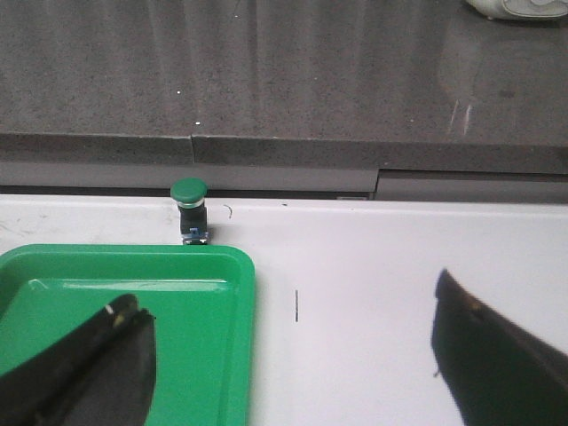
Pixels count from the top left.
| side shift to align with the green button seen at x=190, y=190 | Left: 10.1 centimeters. |
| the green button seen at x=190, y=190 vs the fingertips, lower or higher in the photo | Higher. |
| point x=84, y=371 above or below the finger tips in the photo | Below. |
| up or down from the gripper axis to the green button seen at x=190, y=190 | Down. |
